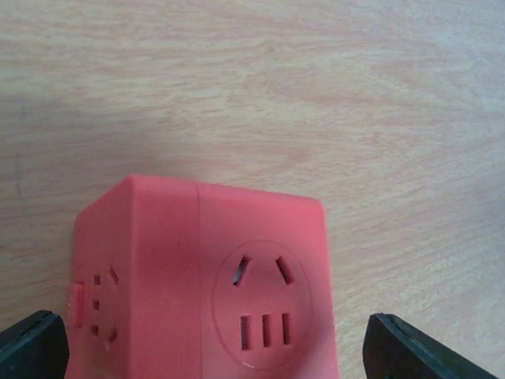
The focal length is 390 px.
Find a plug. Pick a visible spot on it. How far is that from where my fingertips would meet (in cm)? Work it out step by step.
Where the fingertips would meet: at (215, 334), depth ≈ 9.5 cm
Plug: at (202, 329), depth ≈ 8.4 cm
Ahead = object depth − fingertip depth = 8.4 − 9.5 = -1.1 cm
Right of the fingertips ≈ -0.3 cm
Down from the fingertips ≈ -0.5 cm
Straight-line distance = √(ahead² + right² + down²) = √((-1.1)² + (-0.3)² + (-0.5)²) = 1.2 cm
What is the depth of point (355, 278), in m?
0.20
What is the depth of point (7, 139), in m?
0.13
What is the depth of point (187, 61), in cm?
17.3
